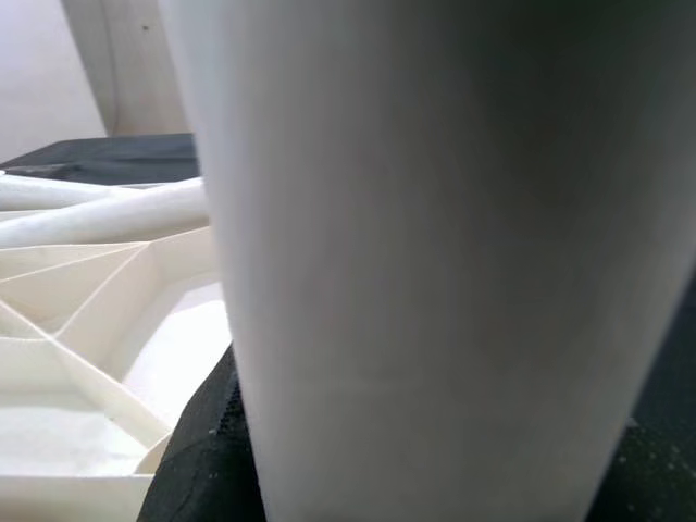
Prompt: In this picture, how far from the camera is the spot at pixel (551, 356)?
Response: About 2.1 inches.

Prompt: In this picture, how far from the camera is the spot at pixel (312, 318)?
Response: About 2.2 inches.

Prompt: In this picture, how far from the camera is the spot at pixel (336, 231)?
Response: About 2.0 inches.

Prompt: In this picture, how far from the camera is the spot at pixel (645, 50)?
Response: About 1.7 inches.

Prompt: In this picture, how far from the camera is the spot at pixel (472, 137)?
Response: About 1.8 inches.

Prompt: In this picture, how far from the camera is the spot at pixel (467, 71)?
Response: About 1.8 inches.

